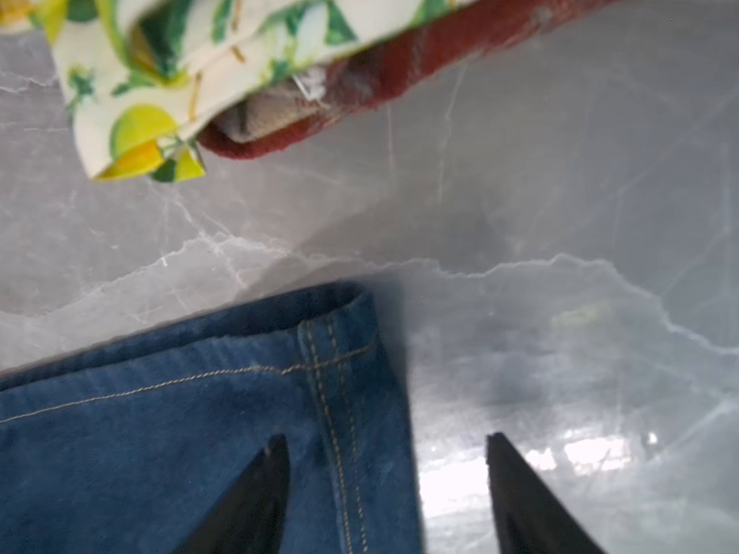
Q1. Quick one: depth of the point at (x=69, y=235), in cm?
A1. About 15.7 centimetres.

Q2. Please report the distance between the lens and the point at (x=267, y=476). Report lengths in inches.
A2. Around 3.2 inches.

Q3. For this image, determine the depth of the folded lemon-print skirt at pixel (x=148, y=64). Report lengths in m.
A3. It's 0.060 metres away.

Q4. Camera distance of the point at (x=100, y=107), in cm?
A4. Maybe 6.9 centimetres.

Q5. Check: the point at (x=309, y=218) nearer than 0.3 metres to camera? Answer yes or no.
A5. yes

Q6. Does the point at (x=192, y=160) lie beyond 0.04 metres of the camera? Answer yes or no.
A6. yes

